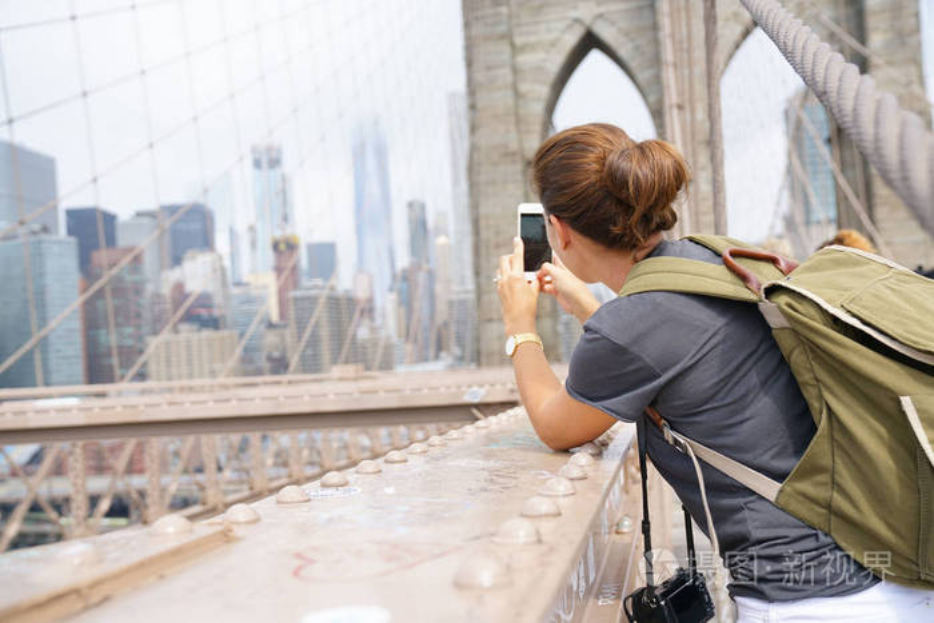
Prompt: Please tell me the depth of the gray t-shirt as seen from the camera. Answer in a sentence.
Response: The camera is 5.6 feet from the gray t-shirt.

Prompt: What's the camera depth reading for the smartphone? Tell me briefly.
Response: Estimated at 7.3 feet.

Prompt: wondering how long the smartphone is
Tell me briefly.
Response: Approximately 0.4 feet.

